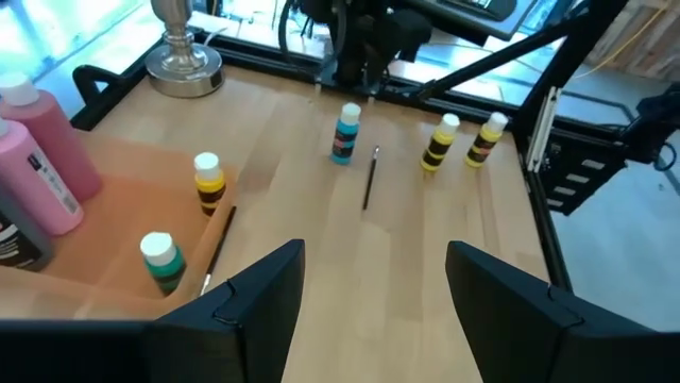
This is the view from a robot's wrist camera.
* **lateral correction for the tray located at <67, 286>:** left: 271 millimeters
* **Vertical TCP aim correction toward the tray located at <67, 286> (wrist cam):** down
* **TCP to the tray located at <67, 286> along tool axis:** 175 millimeters
